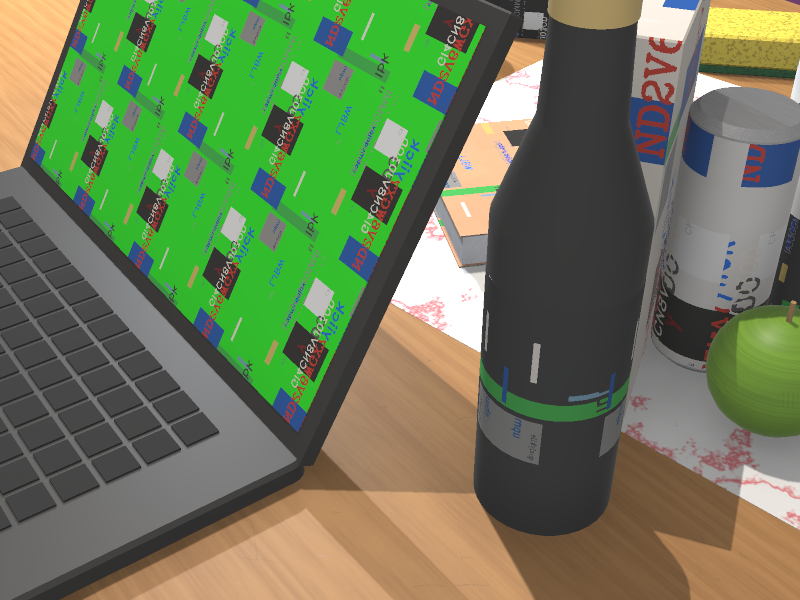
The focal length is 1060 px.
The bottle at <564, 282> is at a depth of 371 mm.
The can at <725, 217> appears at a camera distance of 477 mm.
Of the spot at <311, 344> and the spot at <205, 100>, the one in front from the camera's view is the spot at <311, 344>.
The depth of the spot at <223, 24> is 545 mm.
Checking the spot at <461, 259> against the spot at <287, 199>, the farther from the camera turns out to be the spot at <461, 259>.
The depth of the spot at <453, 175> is 655 mm.
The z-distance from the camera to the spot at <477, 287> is 593 mm.
